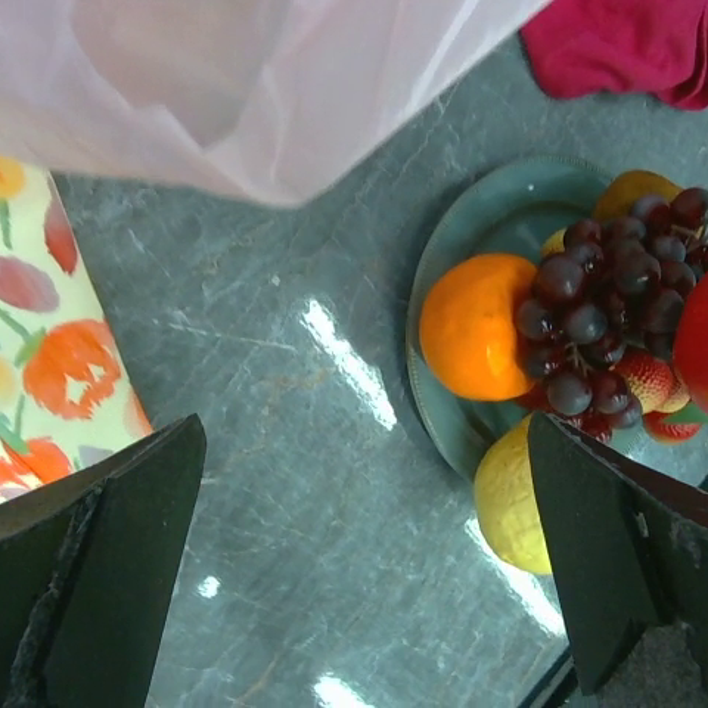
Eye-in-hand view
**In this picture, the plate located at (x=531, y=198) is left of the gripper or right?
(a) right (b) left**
(a)

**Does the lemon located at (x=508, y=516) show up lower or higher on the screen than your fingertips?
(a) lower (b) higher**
(a)

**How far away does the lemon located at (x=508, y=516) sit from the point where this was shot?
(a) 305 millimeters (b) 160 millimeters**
(a)

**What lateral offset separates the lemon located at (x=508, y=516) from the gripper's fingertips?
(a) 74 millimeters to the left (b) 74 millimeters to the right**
(b)

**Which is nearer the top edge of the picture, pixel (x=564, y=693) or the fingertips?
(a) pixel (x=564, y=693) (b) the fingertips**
(b)

